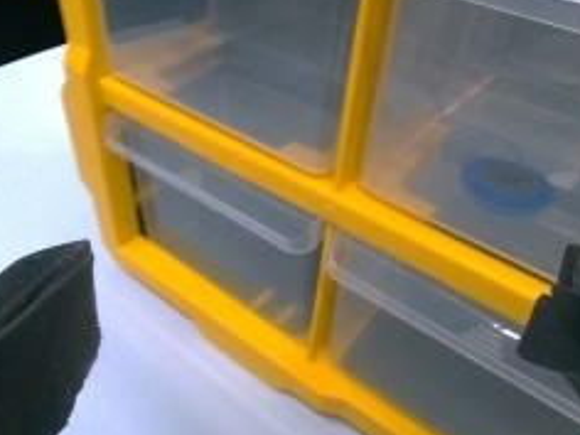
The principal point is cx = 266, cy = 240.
What is the 3D position of the blue disc relative to the camera, given as x, y, z in cm with axes x right, y down, z forward?
Answer: (6.2, -1.4, 13.9)
